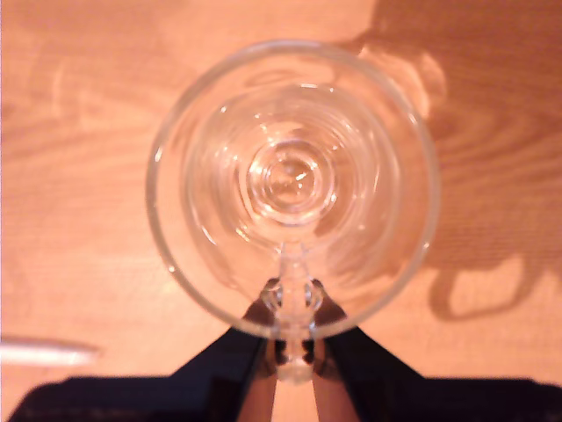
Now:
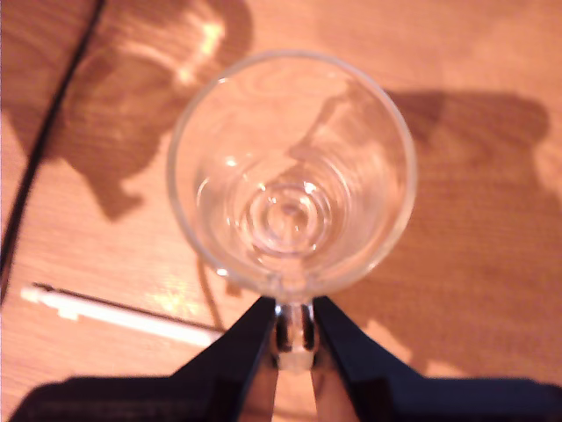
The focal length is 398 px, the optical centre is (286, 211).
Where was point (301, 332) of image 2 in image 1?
moved
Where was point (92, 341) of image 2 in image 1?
out of view
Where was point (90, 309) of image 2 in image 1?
out of view
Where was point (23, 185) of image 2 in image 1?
out of view
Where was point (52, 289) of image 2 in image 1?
out of view
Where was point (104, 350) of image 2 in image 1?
out of view
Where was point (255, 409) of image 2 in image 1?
on the gripper
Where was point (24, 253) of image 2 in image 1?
out of view
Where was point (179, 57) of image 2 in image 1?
out of view
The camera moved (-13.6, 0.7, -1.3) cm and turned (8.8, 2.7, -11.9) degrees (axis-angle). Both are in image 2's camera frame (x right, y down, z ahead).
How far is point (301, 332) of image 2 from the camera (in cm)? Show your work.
Match in image 1: it moved, so can't triangulate
Depth by eye ≈ 11.0 cm
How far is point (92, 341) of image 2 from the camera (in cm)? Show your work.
Match in image 1: out of view, so can't triangulate
Depth by eye ≈ 21.4 cm
